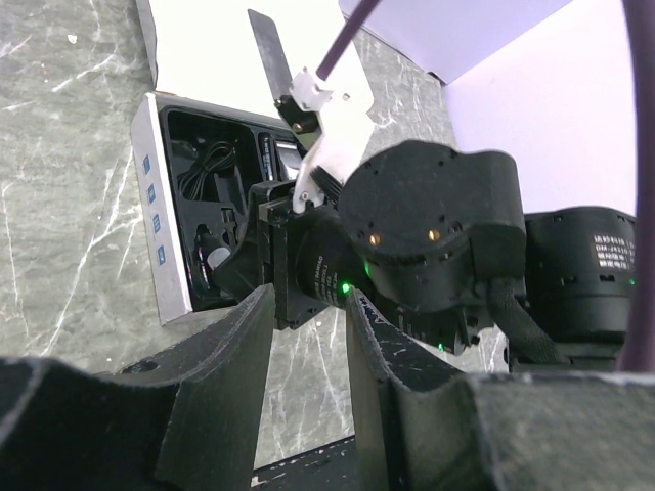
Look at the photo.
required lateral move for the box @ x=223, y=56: left
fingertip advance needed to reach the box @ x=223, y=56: 361 mm
